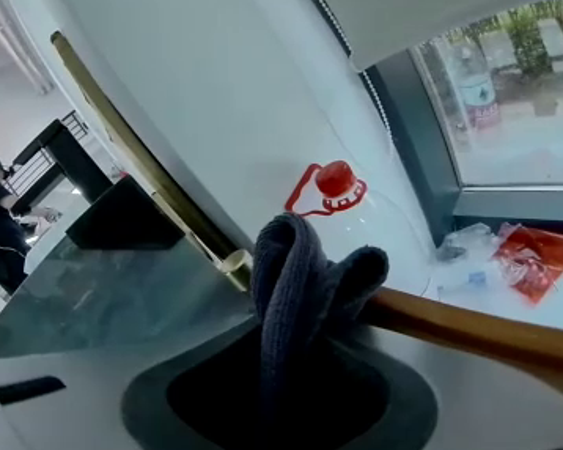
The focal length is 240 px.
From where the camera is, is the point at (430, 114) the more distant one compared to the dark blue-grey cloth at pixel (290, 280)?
yes
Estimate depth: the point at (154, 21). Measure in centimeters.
approx. 14 cm
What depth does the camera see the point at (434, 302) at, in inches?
approx. 4 in
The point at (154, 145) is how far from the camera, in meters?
approx. 0.20 m
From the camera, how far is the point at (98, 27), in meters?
approx. 0.12 m
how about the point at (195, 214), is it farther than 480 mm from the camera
no
